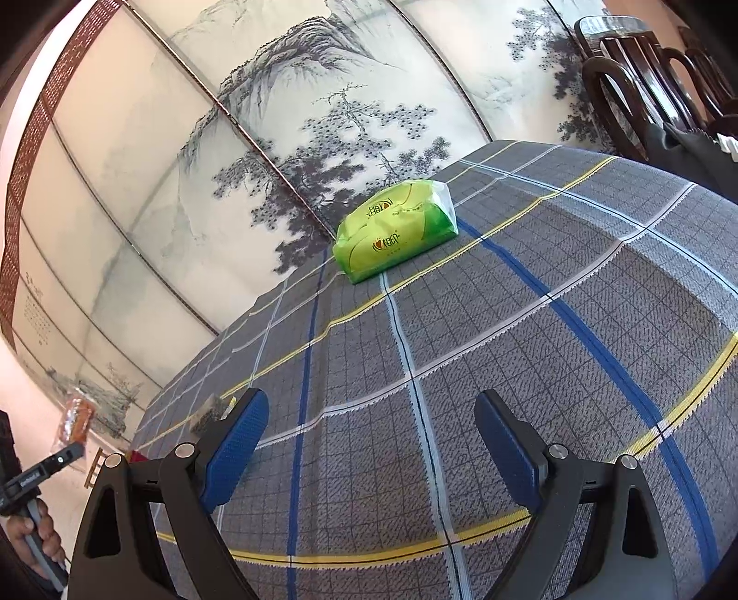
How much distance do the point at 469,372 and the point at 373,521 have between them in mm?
101

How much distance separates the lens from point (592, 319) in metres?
0.123

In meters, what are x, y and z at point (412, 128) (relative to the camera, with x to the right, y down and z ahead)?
(0.100, -0.439, 0.571)

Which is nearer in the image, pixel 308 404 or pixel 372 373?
pixel 372 373

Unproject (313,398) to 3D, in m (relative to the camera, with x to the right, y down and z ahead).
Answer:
(-0.048, 0.072, 0.230)

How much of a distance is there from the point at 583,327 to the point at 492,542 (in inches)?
4.65

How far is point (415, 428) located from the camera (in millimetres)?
153

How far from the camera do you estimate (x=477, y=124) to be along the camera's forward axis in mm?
577

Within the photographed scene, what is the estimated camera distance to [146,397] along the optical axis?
3.454 ft

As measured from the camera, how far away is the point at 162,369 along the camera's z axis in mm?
899

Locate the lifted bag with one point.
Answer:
(76, 417)

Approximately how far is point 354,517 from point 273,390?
18.7 cm

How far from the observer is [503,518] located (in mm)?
87

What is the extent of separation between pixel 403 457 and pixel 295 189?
2.045 ft

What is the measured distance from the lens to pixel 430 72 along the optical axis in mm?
496

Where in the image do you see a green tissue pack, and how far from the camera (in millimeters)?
(397, 228), 278 millimeters

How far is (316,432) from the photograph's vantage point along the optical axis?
19.4 cm

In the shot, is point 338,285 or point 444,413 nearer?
point 444,413
